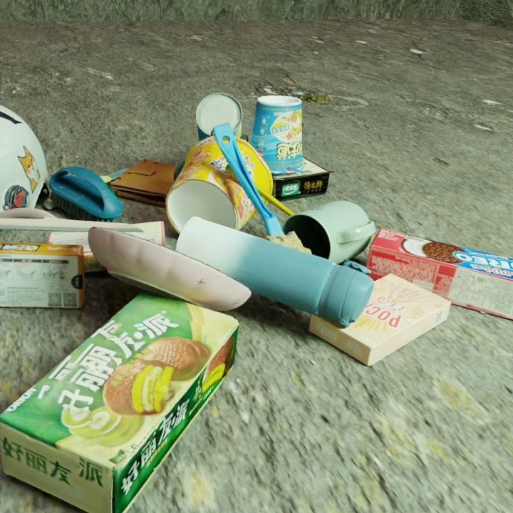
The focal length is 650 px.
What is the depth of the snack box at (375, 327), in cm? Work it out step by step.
Edge pixels: (309, 329), (450, 303)
Real size parallel to the image plane ≈ 16.6 cm
Apparent size = √((450 - 309)² + (329 - 303)²) = 143 px
Distance = focal length · real size / apparent size = 650 · 16.6 / 143 = 75.5 cm
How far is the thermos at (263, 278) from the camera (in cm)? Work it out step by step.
Edge pixels: (180, 233), (366, 304)
Real size parallel to the image plane ≈ 22.5 cm
Apparent size = √((366 - 180)² + (304 - 233)²) = 199 px
Distance = focal length · real size / apparent size = 650 · 22.5 / 199 = 73.5 cm
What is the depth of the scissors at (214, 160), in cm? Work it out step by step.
Edge pixels: (174, 174), (273, 185)
Real size parallel to the image plane ≈ 15.3 cm
Apparent size = √((273 - 174)² + (185 - 174)²) = 100 px
Distance = focal length · real size / apparent size = 650 · 15.3 / 100 = 99.5 cm
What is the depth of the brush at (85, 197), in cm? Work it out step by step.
Edge pixels: (50, 198), (119, 199)
Real size parallel to the image plane ≈ 10.3 cm
Apparent size = √((119 - 50)² + (199 - 198)²) = 69 px
Distance = focal length · real size / apparent size = 650 · 10.3 / 69 = 97.0 cm
